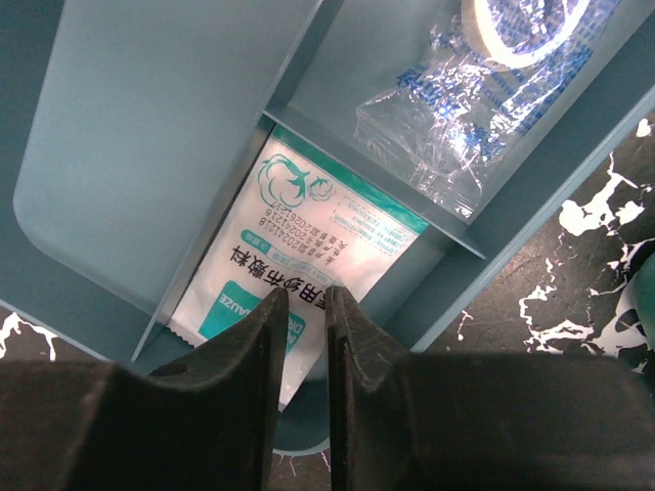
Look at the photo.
Q: If the items were numbered upward starting from the bottom of the picture, which of the bagged tape roll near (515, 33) or the small packet near (308, 227) gets the larger number?
A: the bagged tape roll
Q: With x counting up from the image's left edge, would assigning the small packet near (308, 227)'s x to the bagged tape roll by mistake give an x that is too small or too large?
A: too small
Q: A list sorted from nearest to farthest from the camera puts the small packet near (308, 227) before the bagged tape roll. Is that order wrong or correct?
A: wrong
Q: Does the left half of the photo contain less or more of the bagged tape roll than the right half?
A: less
Q: Which statement about distance from the camera is true: the bagged tape roll is nearer or the small packet near (308, 227) is nearer?
A: the bagged tape roll is nearer
